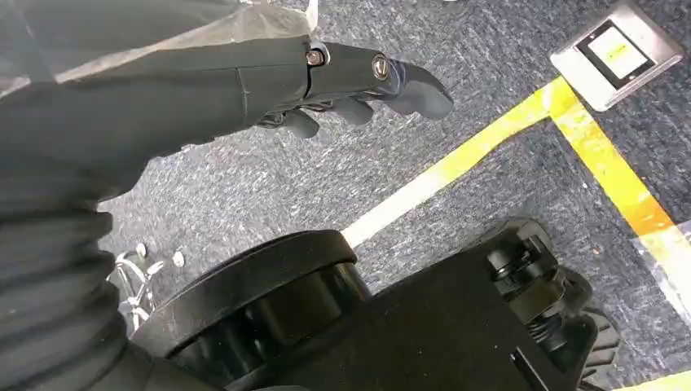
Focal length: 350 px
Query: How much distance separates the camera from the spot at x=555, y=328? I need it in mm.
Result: 202 millimeters
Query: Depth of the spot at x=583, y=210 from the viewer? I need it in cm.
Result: 53.7 centimeters
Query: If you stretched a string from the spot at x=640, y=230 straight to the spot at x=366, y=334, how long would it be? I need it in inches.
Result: 21.8 inches
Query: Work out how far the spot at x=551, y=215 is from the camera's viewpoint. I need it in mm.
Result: 557 millimeters
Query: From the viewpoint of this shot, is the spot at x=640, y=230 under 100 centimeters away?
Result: yes
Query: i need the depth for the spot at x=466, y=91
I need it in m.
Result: 0.619 meters
